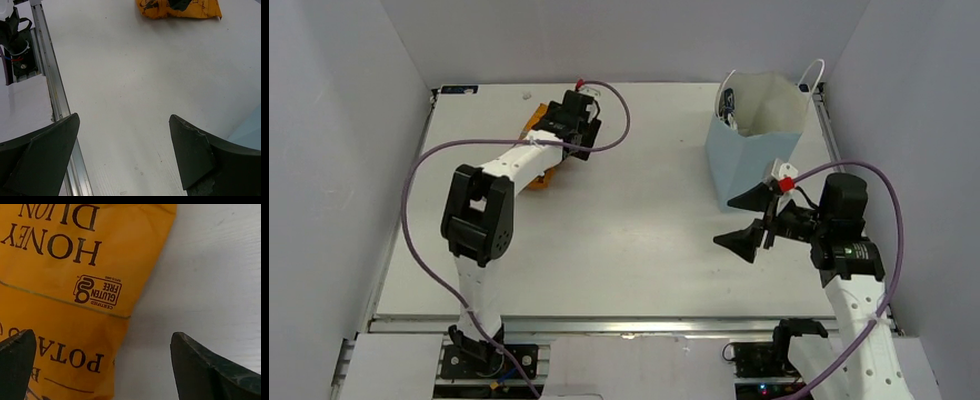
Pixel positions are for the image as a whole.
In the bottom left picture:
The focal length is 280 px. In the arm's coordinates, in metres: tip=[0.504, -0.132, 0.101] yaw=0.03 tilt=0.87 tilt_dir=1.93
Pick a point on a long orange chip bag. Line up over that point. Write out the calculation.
Long orange chip bag: at (68, 262)
Spot straight below the gripper: (127, 326)
Gap right in the picture ≈ -0.041 m
Gap up in the picture ≈ 0.045 m
Picture right, in the arm's axes = (cos(yaw), sin(yaw)) = (cos(0.03), sin(0.03)) = (1.000, 0.030)
Picture up, in the arm's axes = (-sin(yaw), cos(yaw)) = (-0.030, 1.000)
Move = gap right · picture right + gap up · picture up = -0.041 · (1.000, 0.030) + 0.045 · (-0.030, 1.000) = (-0.042, 0.044) m
Target = tip + move = (0.504, -0.132) + (-0.042, 0.044) = (0.462, -0.088) m
Distance to move = √((-0.042)² + 0.044²) = 0.061 m
Lined up to begin with (within 0.02 m)? 0.061 ≥ 0.02, so no
